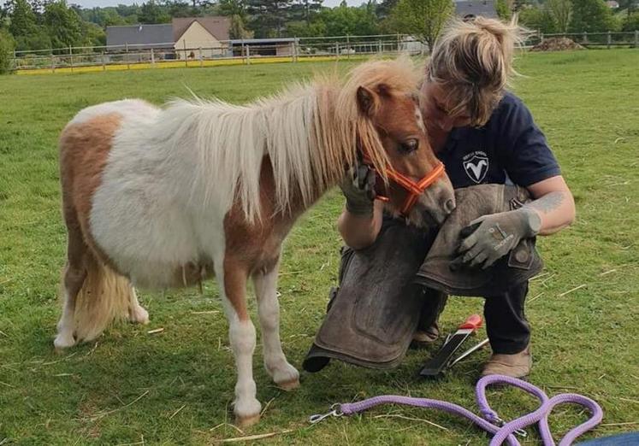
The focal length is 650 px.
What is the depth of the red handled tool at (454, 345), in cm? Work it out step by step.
Opposite edges: (419, 375), (482, 321)
Real span parallel to the image plane ≈ 39.6 cm
Span in the image = sqrt((482 - 419)^2 + (375 - 321)^2) = 83 px
Distance = focal length * real span / span in the image = 650 * 39.6 / 83 = 310.1 cm
